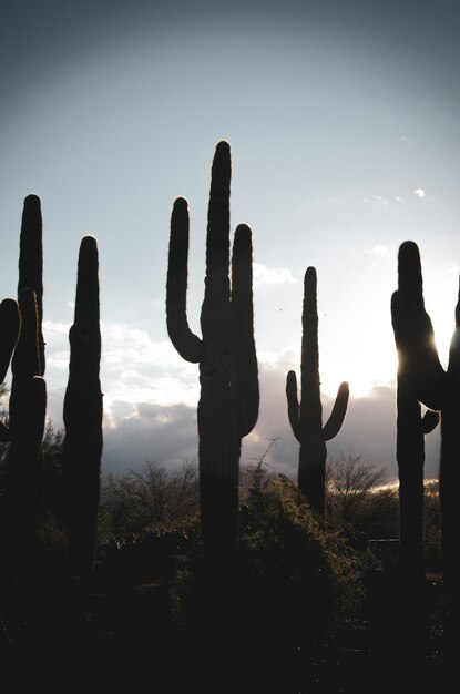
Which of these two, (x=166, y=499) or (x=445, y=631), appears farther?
(x=166, y=499)

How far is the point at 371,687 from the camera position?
7324 mm

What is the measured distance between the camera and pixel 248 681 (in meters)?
7.36

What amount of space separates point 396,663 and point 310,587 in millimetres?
1381

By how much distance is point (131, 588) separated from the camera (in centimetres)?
915

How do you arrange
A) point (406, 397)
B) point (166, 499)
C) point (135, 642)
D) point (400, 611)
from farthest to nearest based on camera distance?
point (166, 499) → point (406, 397) → point (400, 611) → point (135, 642)

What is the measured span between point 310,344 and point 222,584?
8.70 meters

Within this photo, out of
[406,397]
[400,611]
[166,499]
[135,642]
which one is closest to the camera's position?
[135,642]

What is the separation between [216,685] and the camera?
7145 mm

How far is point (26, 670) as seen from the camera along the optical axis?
673 centimetres

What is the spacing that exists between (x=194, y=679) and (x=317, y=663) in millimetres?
1667

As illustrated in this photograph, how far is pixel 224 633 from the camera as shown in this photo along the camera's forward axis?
8.02 metres

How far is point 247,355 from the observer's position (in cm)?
1163

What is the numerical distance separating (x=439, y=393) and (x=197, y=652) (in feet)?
15.3

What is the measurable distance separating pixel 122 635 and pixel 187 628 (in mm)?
1093

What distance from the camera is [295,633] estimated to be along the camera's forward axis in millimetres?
8055

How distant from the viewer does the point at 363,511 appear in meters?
27.2

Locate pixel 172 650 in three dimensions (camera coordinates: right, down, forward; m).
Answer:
(-0.70, 3.67, 7.59)

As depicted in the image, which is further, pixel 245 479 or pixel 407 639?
pixel 245 479

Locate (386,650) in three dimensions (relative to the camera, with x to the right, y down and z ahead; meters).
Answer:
(2.07, 4.02, 8.30)

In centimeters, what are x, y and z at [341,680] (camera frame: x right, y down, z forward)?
(135, 401, 754)

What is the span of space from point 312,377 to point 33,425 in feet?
29.6

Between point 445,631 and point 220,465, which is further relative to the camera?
point 220,465
